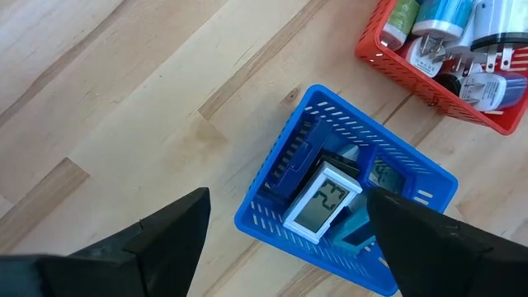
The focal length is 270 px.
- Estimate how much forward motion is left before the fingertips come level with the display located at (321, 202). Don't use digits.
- Ninety-two millimetres.
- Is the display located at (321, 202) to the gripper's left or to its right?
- Right.
